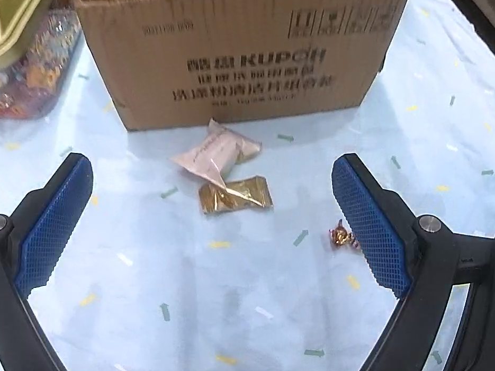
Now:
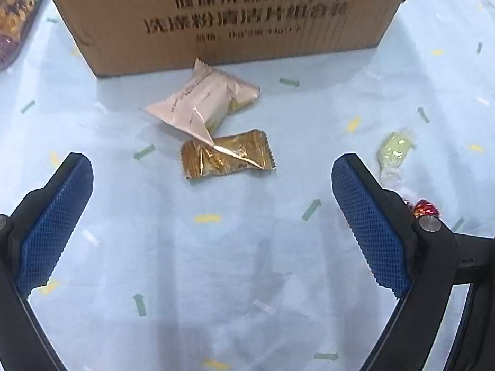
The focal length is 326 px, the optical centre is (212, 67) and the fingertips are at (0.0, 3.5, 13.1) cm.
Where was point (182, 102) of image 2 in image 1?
[201, 155]
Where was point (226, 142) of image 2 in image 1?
[235, 186]
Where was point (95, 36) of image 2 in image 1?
[130, 100]
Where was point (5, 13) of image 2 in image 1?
[44, 70]
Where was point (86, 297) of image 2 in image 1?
[120, 307]
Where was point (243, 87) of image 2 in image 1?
[248, 142]
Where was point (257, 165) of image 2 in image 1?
[259, 203]
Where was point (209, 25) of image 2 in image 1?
[223, 95]
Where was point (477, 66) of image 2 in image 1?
[449, 117]
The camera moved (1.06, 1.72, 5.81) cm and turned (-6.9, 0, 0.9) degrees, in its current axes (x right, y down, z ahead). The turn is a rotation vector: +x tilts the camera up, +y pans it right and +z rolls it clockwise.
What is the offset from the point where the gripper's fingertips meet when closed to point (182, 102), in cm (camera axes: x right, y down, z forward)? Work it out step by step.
Same point in image 1: (201, 155)
Lens distortion: small
Corrected for the turn = (201, 155) rotated by (6.9, 0, -0.9) degrees = (202, 114)
Parallax in x = 202 - 182 = 20 px
Pixels from centre = 202 - 212 = -10 px
Depth = (focal length * move right - pixels from centre * move ahead) / parallax = (326 * 1.06 - (-10) * 5.81) / 20 = (345.56 - (-58.1)) / 20 = 403.66 / 20 = 20.2 cm
Right of the camera = (x - centre x) * depth / focal length = (182 - 212) * 20.2 / 326 = -1.9 cm
Down from the camera = (y - centre y) * depth / focal length = (102 - 67) * 20.2 / 326 = 2.2 cm
Offset = (right, down, depth) - fingertips = (-1.9, 2.2, 20.2) - (0.0, 3.5, 13.1) = (-1.9, -1.3, 7.1) cm
Between the fingers? no
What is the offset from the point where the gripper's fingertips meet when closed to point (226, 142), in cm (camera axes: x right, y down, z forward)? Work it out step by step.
Same point in image 1: (235, 186)
Lens distortion: small
Corrected for the turn = (235, 186) rotated by (6.9, 0, -0.9) degrees = (236, 143)
Parallax in x = 236 - 226 = 10 px
Pixels from centre = 236 - 212 = 24 px
Depth = (focal length * move right - pixels from centre * move ahead) / parallax = (326 * 1.06 - 24 * 5.81) / 10 = (345.56 - 139.44) / 10 = 206.12 / 10 = 20.6 cm
Right of the camera ≈ 1.0 cm
Down from the camera ≈ 4.9 cm
Offset = (right, down, depth) - fingertips = (1.0, 4.9, 20.6) - (0.0, 3.5, 13.1) = (1.0, 1.4, 7.5) cm
Between the fingers? no
